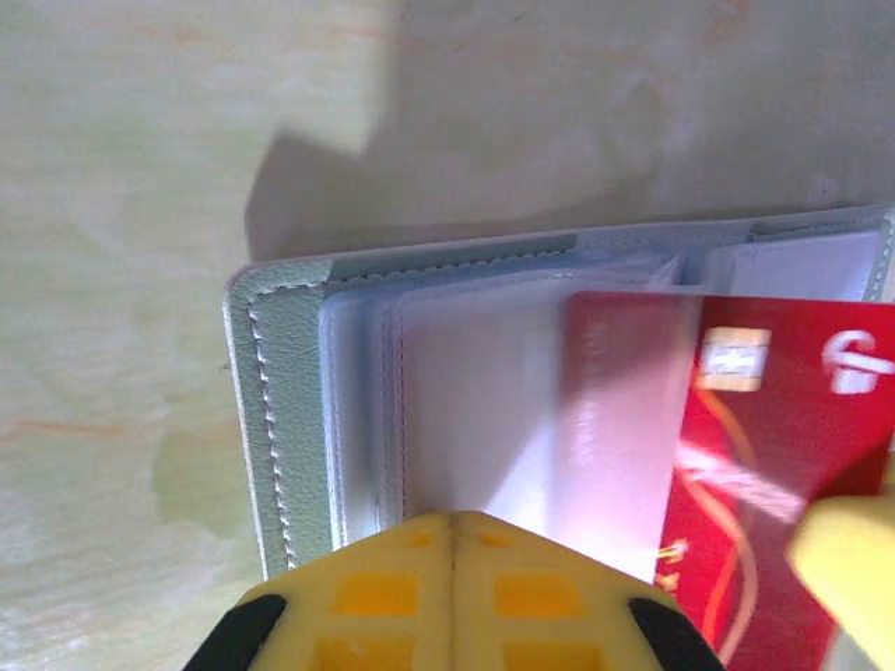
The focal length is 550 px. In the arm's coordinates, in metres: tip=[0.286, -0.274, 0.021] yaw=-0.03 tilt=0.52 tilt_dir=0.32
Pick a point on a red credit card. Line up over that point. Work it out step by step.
Red credit card: at (788, 422)
Spot straight below the gripper: (453, 506)
Offset right in the image ≈ 0.047 m
Offset up in the image ≈ 0.017 m
Image right, in the arm's axes = (cos(yaw), sin(yaw)) = (cos(-0.03), sin(-0.03)) = (1.000, -0.030)
Image up, in the arm's axes = (-sin(yaw), cos(yaw)) = (0.030, 1.000)
Move = offset right * image right + offset up * image up = 0.047 * (1.000, -0.030) + 0.017 * (0.030, 1.000) = (0.048, 0.016) m
New position = tip + move = (0.286, -0.274) + (0.048, 0.016) = (0.334, -0.258) m
Length of the move = sqrt(0.048^2 + 0.016^2) = 0.051 m
Lined up before moving (within 0.02 m)? 0.051 >= 0.02, so no
